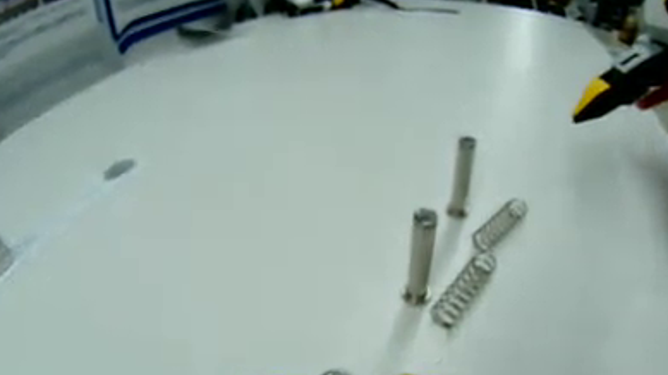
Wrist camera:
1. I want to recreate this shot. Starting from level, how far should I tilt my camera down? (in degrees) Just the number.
35
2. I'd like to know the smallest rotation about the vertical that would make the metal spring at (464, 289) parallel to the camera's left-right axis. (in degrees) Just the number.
44
